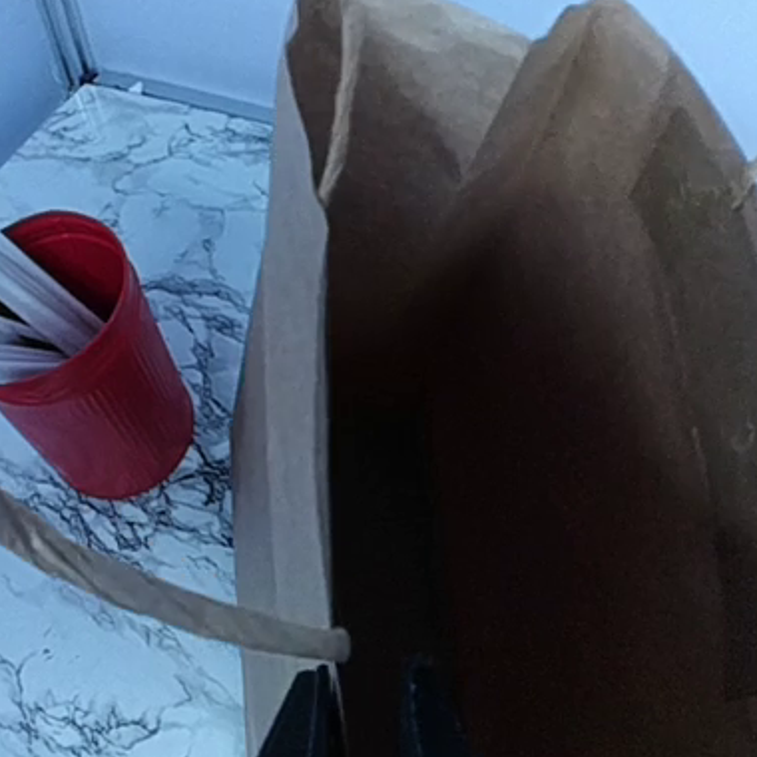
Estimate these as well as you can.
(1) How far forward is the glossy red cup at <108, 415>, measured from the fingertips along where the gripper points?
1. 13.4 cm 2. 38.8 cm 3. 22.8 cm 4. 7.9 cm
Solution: 3
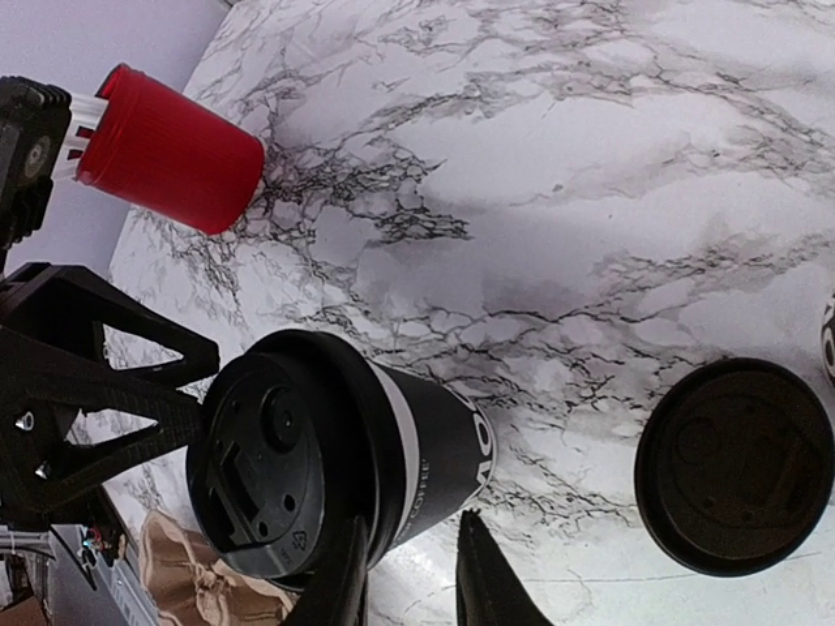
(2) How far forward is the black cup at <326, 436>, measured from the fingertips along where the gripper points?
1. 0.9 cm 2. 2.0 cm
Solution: 2
